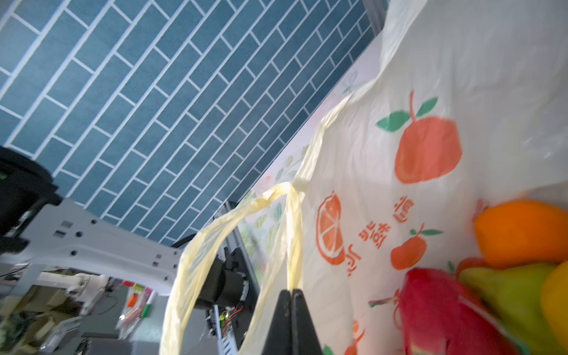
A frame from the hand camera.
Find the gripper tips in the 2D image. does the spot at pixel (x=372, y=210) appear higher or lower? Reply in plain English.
In the 2D image, the spot at pixel (x=372, y=210) appears higher than the gripper tips.
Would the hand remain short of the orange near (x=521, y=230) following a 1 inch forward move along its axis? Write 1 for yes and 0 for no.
1
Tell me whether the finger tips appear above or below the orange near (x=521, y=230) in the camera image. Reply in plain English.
In the camera image, the finger tips are below the orange near (x=521, y=230).
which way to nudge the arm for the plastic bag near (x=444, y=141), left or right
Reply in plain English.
Hmm, right.
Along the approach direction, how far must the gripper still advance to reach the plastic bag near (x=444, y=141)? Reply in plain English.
4 inches from the fingertips.
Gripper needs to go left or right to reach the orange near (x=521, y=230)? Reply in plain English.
Right, I think.
